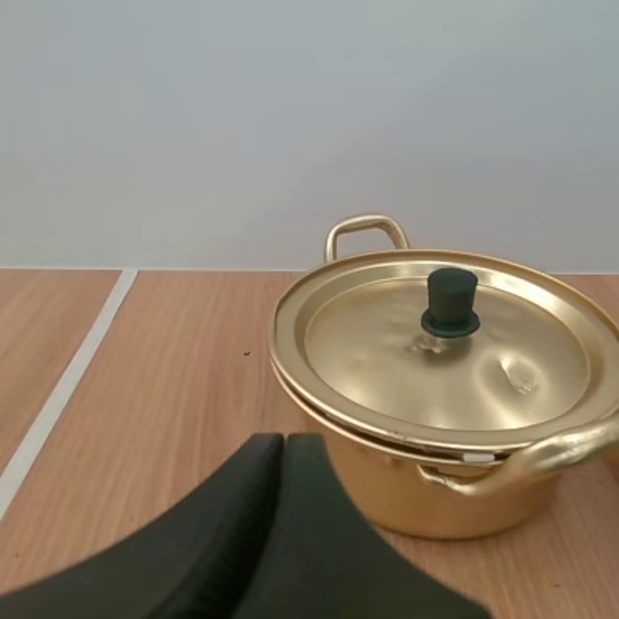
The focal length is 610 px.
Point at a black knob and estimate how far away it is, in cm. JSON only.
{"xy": [451, 317], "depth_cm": 27.8}
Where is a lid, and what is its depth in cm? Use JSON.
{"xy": [429, 350], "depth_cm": 27.3}
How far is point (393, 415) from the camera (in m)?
0.243
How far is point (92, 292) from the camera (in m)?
0.458
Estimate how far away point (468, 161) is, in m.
0.455
